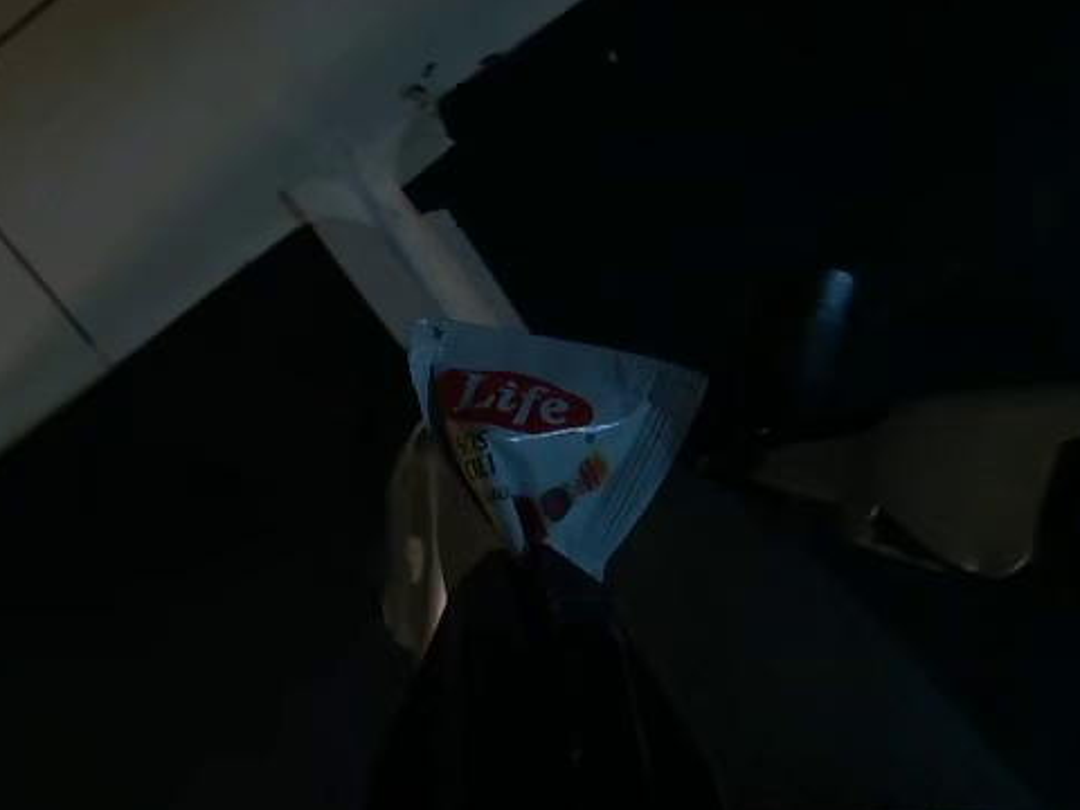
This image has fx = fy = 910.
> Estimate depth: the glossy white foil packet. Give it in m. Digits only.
0.118
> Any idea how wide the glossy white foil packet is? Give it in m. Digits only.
0.036
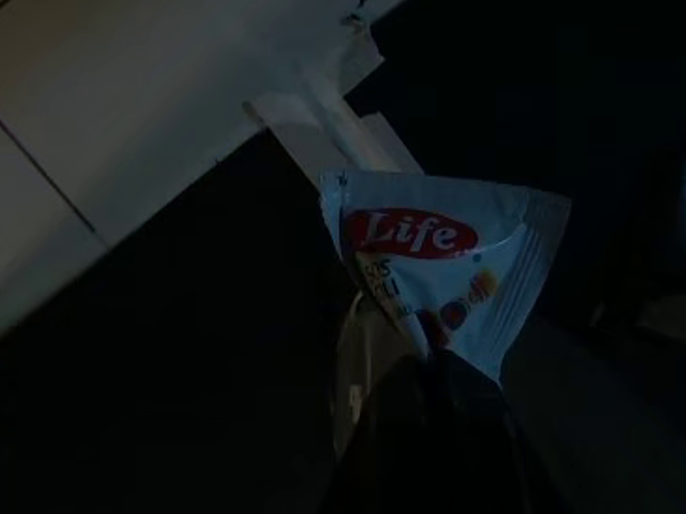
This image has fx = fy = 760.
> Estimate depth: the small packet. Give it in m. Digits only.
0.118
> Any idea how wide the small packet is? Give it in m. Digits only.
0.039
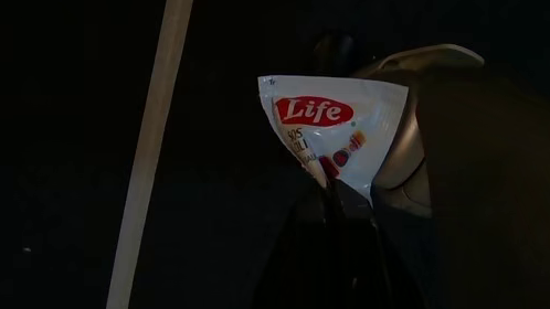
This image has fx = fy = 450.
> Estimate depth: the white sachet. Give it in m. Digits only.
0.113
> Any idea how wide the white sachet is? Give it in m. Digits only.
0.035
